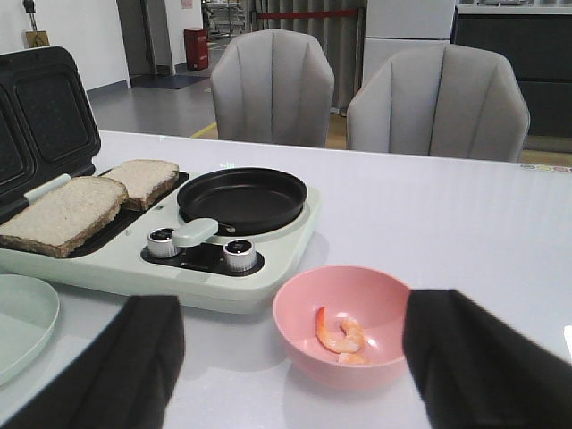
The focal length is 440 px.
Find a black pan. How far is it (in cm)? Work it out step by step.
Pixel: (251, 201)
Edges: (178, 201), (303, 201)
Apparent size = 303 - 178 = 125 px
Physical size ≈ 15.5 cm
Depth = focal length · physical size / apparent size = 440 · 15.5 / 125 = 54.6 cm
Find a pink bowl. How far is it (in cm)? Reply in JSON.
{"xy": [364, 294], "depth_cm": 42.9}
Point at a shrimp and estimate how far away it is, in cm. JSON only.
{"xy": [352, 343], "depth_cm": 40.2}
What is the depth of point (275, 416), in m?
0.35
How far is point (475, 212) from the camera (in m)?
0.67
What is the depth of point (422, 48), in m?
1.32
